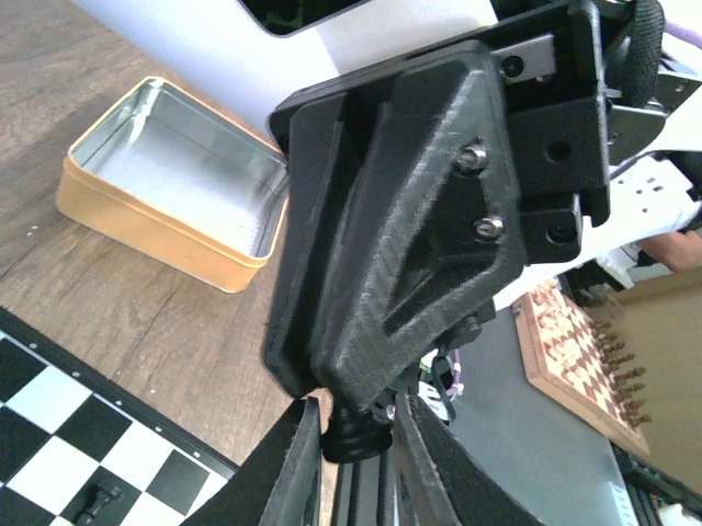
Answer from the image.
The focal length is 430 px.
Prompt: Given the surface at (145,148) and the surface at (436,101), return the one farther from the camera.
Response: surface at (145,148)

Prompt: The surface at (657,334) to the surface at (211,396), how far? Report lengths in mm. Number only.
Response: 831

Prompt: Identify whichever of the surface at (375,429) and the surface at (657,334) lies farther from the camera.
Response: surface at (657,334)

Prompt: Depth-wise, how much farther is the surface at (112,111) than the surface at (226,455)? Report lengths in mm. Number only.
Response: 62

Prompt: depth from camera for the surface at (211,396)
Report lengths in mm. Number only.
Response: 346

